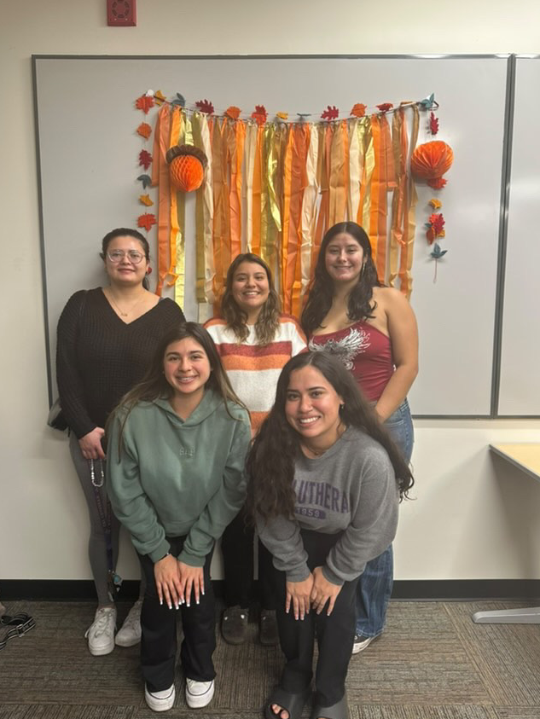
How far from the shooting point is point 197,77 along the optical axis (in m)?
2.02

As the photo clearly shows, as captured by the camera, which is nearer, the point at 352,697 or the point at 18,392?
the point at 352,697

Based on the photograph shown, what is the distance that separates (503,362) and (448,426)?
1.16 feet

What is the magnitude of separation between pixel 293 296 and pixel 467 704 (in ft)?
5.17

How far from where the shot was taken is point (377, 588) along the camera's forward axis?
200cm

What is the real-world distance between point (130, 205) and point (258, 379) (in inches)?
35.6

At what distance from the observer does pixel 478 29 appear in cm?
202

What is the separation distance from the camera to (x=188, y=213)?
210cm

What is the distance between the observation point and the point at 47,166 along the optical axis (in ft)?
6.76

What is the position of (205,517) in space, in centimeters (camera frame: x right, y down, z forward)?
(-21, 52, 166)

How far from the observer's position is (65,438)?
2.24m

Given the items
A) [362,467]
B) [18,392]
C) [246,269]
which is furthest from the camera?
[18,392]

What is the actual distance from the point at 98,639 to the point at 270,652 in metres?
0.67

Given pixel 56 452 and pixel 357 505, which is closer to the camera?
pixel 357 505

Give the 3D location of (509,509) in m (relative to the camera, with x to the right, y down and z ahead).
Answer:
(1.07, 0.67, 2.26)

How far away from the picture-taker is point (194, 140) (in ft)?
6.72

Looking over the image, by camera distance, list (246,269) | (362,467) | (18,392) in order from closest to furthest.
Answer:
(362,467) < (246,269) < (18,392)

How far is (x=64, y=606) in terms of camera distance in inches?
88.7

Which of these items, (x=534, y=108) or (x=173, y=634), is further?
(x=534, y=108)

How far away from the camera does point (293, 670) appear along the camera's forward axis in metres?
1.65

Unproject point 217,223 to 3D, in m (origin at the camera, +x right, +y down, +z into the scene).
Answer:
(-0.22, -0.56, 2.10)

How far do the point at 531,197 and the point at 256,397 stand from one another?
1395 mm

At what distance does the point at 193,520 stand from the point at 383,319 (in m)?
0.99
